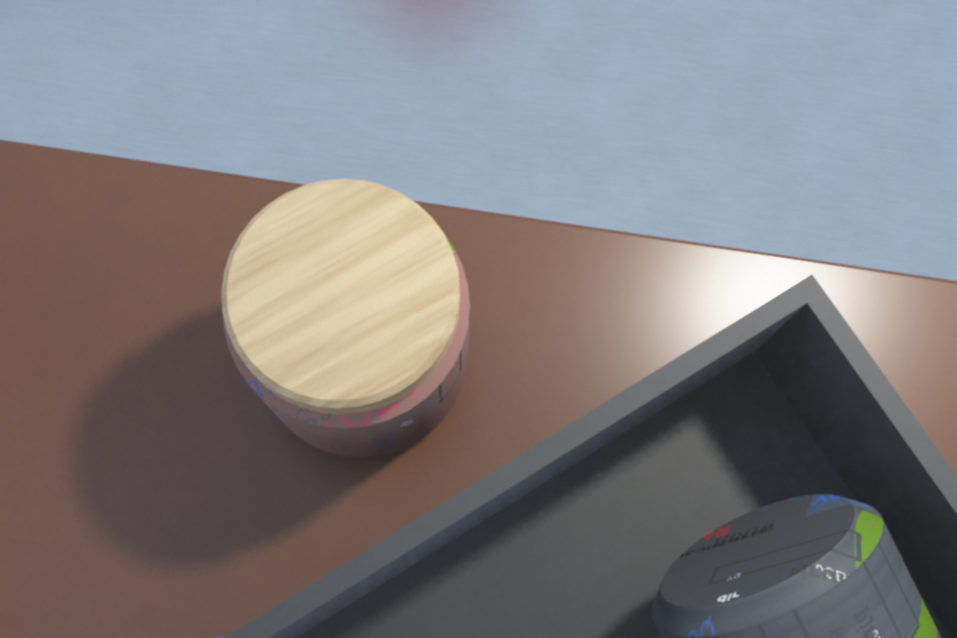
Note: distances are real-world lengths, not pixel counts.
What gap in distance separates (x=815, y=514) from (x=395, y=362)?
138mm

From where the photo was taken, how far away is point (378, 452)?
1.404 feet

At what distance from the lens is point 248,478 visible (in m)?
0.441

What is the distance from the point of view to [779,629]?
325mm

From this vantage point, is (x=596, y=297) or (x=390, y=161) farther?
(x=390, y=161)

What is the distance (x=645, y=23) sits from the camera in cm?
130.9

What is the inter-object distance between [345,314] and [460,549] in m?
0.118

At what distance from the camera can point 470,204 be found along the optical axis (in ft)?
4.109

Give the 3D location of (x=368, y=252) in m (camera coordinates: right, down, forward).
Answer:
(-0.034, -0.021, 0.364)

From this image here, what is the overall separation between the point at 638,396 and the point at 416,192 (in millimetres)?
903

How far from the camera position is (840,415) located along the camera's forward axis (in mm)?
408

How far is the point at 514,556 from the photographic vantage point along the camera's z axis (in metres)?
0.432

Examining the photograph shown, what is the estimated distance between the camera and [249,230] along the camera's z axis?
36.6cm

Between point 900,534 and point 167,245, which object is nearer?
point 900,534

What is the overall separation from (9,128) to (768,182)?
821 mm

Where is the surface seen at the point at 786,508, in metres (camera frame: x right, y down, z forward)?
(0.099, 0.061, 0.378)

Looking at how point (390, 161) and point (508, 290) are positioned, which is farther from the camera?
point (390, 161)
